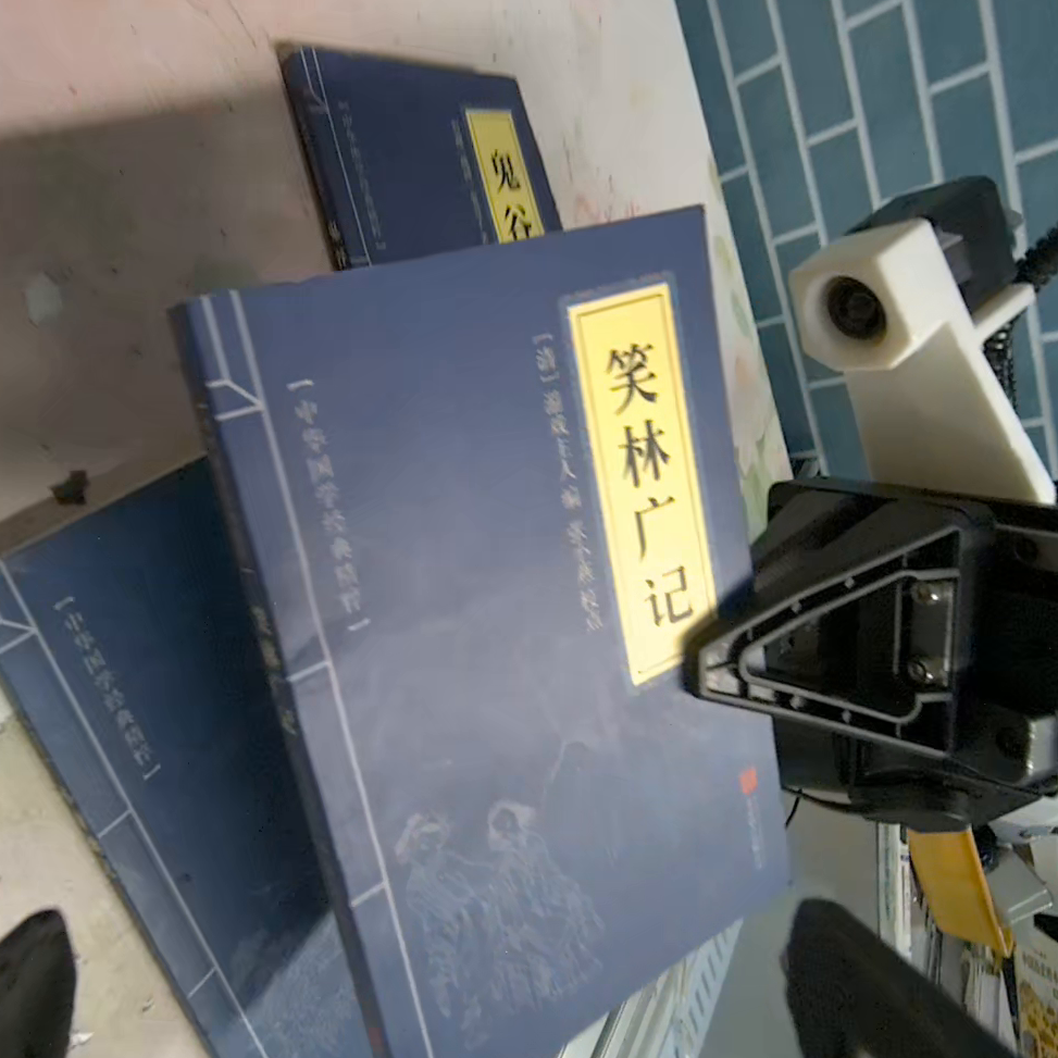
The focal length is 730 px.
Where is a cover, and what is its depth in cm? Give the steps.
Pixel: (467, 423)
Opposite edges: (437, 259), (575, 1032)
Size in pixels = √((575 − 437)² + (1032 − 259)²) = 785 px
Physical size ≈ 18.0 cm
Distance from the camera = focal length × physical size ÷ size in pixels = 730 × 18.0 ÷ 785 = 16.7 cm
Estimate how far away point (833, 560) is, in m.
0.20
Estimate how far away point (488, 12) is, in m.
0.34
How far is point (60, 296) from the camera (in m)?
0.18
